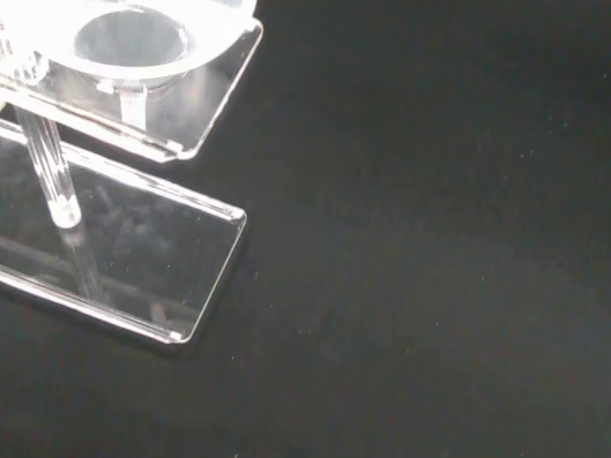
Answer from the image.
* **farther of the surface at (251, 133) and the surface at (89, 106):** the surface at (251, 133)
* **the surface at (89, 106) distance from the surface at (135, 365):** 7 in
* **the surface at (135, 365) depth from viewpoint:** 16 in
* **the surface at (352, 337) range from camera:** 17 in
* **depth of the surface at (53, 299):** 16 in
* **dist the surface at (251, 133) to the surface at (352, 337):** 6 in
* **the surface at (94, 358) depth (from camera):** 16 in
